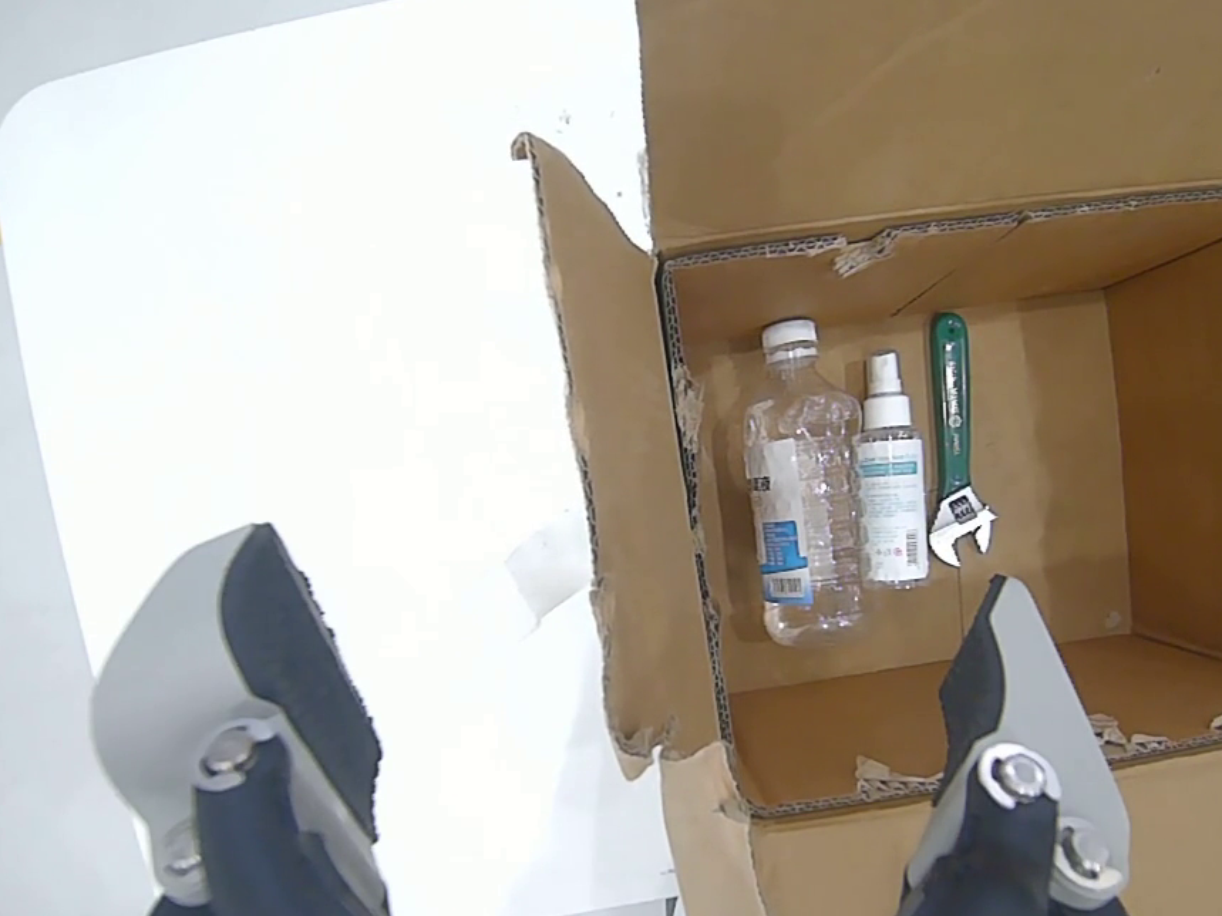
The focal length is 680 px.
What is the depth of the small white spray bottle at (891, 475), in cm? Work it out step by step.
Real span: about 14.2 cm
Edge pixels: (887, 352), (895, 586)
Span in pixels = sqrt((895 - 887)^2 + (586 - 352)^2) = 234 px
Depth = focal length * real span / span in pixels = 680 * 14.2 / 234 = 41.3 cm
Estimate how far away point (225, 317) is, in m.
0.416
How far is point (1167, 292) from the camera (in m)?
0.381
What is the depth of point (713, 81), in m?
0.202
